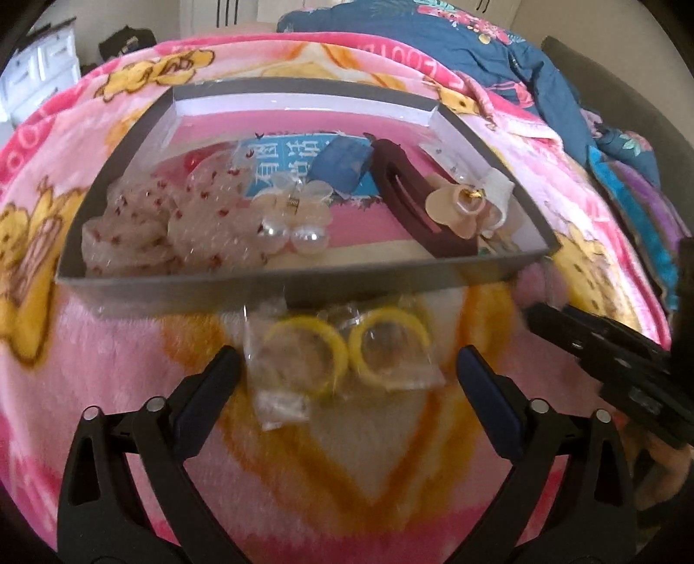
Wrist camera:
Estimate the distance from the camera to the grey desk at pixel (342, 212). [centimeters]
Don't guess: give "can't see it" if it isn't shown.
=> can't see it
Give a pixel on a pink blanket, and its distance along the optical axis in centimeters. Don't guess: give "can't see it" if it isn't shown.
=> (130, 347), 9.5 centimeters
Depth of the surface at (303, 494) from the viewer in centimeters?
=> 8.1 centimeters
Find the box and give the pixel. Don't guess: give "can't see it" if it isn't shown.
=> (278, 281)
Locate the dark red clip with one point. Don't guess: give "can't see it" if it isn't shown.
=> (417, 204)
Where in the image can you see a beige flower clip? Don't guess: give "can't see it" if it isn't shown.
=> (455, 208)
